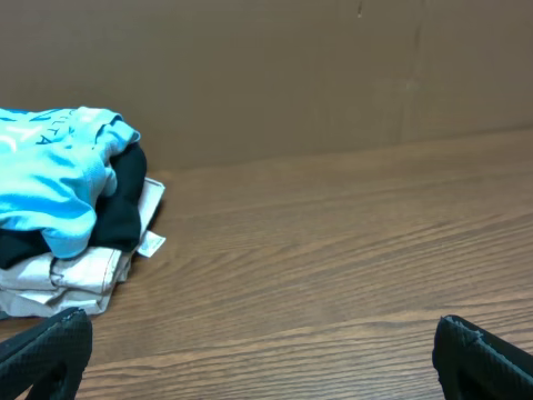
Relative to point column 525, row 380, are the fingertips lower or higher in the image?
The fingertips are higher in the image.
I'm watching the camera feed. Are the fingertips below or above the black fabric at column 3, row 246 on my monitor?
In the image, the fingertips are below the black fabric at column 3, row 246.
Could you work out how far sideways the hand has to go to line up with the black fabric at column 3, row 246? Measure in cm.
20.7 centimeters to the left or so.
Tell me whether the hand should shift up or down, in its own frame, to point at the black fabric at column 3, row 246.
You'd move down.
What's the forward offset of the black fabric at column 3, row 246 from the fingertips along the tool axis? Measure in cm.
Estimated 16.7 centimeters.
